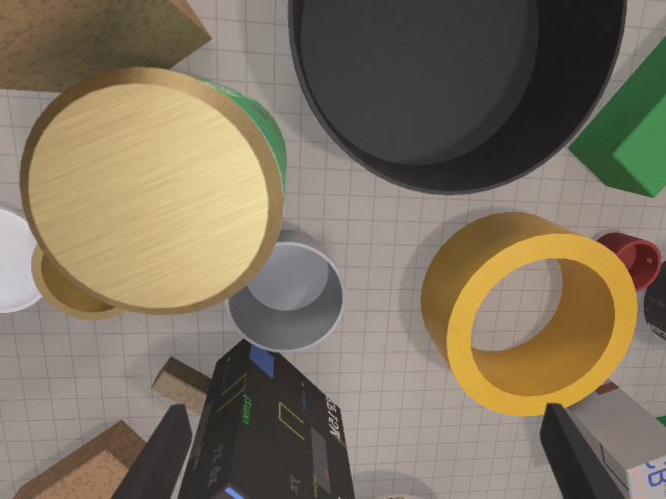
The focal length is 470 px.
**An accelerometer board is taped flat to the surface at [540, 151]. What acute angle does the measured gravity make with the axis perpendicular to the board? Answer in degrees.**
90

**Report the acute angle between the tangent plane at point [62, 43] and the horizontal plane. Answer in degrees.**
90

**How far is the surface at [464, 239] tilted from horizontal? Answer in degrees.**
90

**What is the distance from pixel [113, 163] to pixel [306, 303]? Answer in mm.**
152

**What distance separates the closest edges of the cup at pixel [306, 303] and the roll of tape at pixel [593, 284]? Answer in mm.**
51

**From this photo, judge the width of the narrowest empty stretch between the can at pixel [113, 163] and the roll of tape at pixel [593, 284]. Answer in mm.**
94

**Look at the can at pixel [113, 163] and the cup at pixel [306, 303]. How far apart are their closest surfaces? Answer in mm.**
8

